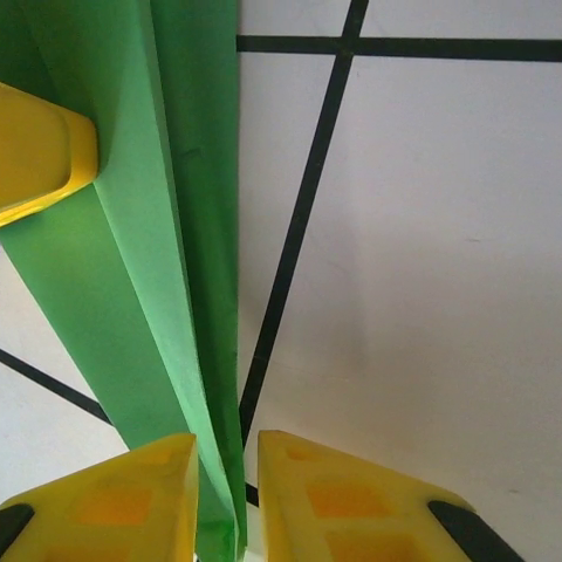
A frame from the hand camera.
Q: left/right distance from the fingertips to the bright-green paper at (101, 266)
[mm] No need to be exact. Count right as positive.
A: -34
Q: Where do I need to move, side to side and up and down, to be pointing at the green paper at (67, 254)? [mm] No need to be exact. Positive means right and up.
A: (-45, +21)
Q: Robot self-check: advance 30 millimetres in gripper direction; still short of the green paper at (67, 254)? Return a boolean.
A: true
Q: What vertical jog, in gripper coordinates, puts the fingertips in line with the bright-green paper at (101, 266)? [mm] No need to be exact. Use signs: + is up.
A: +21
